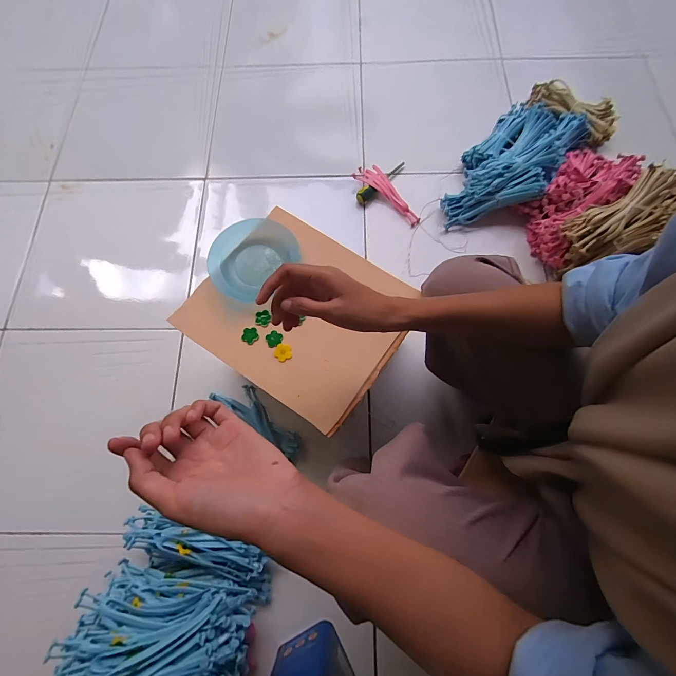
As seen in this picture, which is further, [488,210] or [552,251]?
[488,210]

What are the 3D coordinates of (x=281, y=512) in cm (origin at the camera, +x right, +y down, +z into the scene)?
(-3.4, 10.6, 20.9)

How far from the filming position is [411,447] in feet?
1.165

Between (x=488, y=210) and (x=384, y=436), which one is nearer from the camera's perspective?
(x=384, y=436)

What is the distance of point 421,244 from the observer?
77.7 centimetres

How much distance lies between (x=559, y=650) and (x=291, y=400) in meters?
0.330

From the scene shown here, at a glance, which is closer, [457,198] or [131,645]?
[131,645]

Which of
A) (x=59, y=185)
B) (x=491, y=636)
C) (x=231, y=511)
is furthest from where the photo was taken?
(x=59, y=185)

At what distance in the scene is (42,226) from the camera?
0.841 m

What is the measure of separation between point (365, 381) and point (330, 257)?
7.48 inches

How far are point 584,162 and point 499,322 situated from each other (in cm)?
68.0

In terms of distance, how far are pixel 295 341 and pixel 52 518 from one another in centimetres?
60.1

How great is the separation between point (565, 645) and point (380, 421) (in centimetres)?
48.1

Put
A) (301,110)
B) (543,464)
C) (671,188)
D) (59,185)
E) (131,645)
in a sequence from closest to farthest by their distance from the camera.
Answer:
(543,464) < (131,645) < (671,188) < (59,185) < (301,110)

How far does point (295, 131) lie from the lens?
129.2 centimetres

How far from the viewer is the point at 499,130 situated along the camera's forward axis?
2.634ft

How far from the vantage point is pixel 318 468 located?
63.7 centimetres

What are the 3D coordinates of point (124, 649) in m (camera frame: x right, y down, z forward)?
(-0.285, 0.415, 0.459)

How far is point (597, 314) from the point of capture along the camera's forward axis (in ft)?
0.988

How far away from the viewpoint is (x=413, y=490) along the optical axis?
1.006ft

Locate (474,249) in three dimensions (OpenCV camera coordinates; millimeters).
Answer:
(309, -199, 777)

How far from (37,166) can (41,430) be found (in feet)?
2.173

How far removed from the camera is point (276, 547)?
0.205 meters
